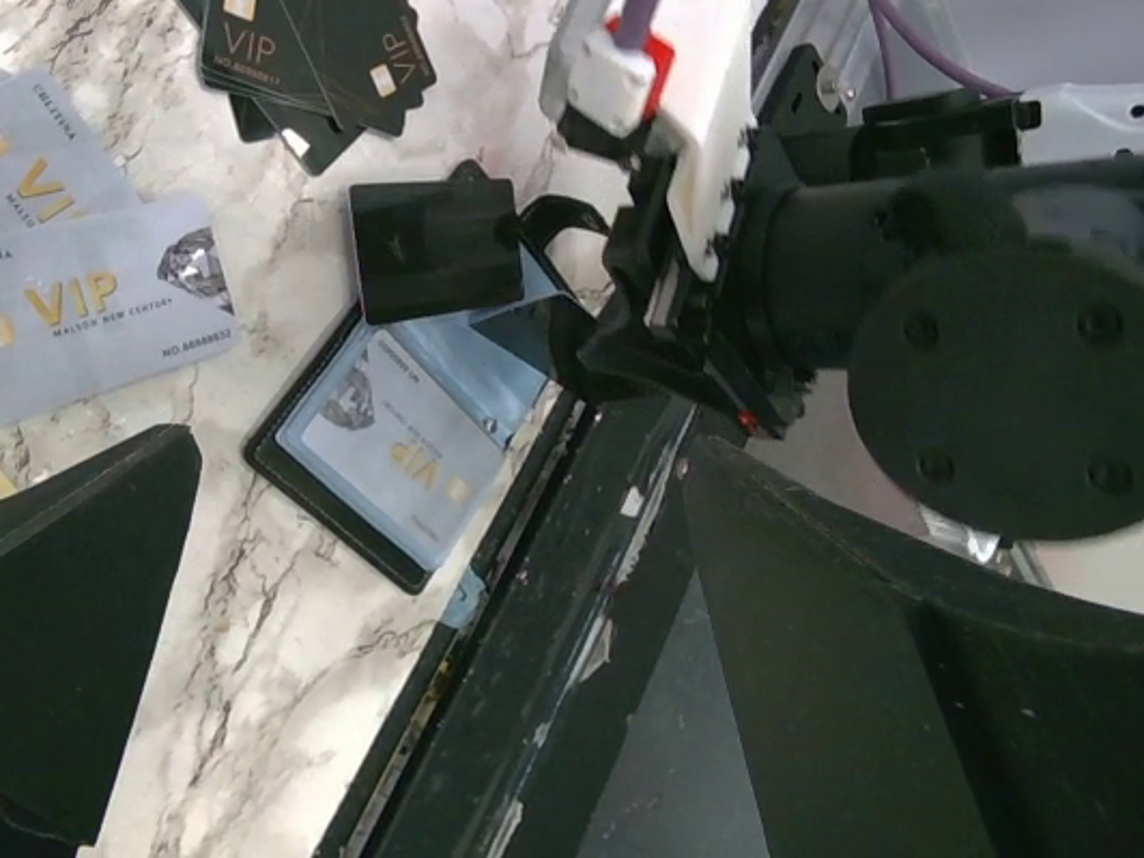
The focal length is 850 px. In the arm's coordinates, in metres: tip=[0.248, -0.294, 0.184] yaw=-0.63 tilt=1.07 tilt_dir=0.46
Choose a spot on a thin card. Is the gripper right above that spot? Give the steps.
Thin card: at (67, 310)
Where the gripper would land: (127, 415)
Offset right in the image ≈ -0.021 m
Offset up in the image ≈ 0.034 m
Image right, in the arm's axes = (cos(yaw), sin(yaw)) = (cos(-0.63), sin(-0.63)) = (0.808, -0.589)
Image up, in the arm's axes = (-sin(yaw), cos(yaw)) = (0.589, 0.808)
Move = offset right × image right + offset up × image up = -0.021 × (0.808, -0.589) + 0.034 × (0.589, 0.808) = (0.003, 0.040) m
Target = tip + move = (0.248, -0.294) + (0.003, 0.040) = (0.251, -0.254) m
Distance to move = √(0.003² + 0.040²) = 0.040 m
Lined up (within 0.02 m)? 0.040 ≥ 0.02, so no
